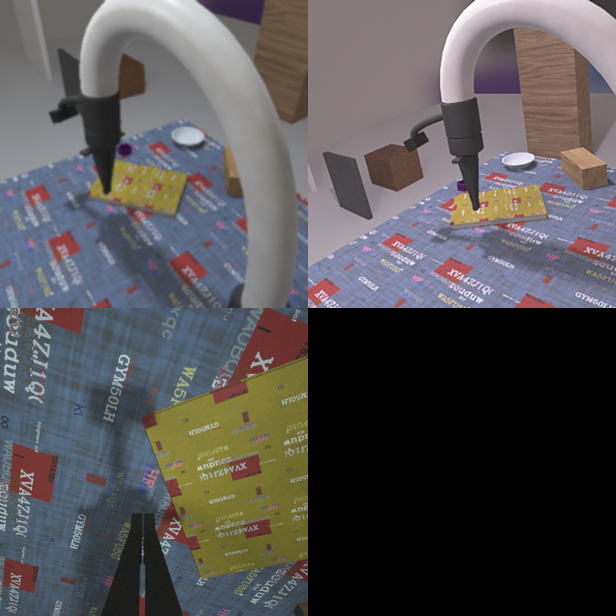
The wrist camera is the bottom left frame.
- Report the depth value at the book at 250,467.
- 0.176 meters
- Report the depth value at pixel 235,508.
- 0.193 meters
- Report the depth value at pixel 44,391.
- 0.161 meters
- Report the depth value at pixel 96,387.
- 0.160 meters
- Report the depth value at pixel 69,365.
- 0.154 meters
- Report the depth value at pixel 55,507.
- 0.209 meters
